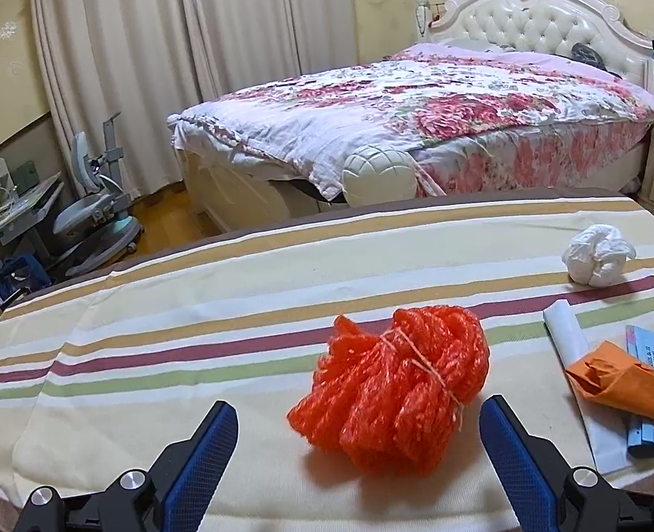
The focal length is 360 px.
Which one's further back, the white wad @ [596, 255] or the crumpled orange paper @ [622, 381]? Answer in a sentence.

Depth comparison of the white wad @ [596, 255] and the crumpled orange paper @ [622, 381]: the farther is the white wad.

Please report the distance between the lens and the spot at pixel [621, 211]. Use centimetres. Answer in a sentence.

Seen from the camera, the spot at pixel [621, 211] lies at a depth of 24.8 centimetres.

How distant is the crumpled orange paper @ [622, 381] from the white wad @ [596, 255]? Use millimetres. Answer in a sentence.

The actual distance between the white wad @ [596, 255] and the crumpled orange paper @ [622, 381] is close to 94 millimetres.

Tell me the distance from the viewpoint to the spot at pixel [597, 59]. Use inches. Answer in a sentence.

From where the picture was taken, the spot at pixel [597, 59] is about 50.3 inches away.

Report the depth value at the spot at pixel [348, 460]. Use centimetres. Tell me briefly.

The spot at pixel [348, 460] sits 13.1 centimetres from the camera.

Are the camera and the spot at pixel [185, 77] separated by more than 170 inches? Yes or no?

no

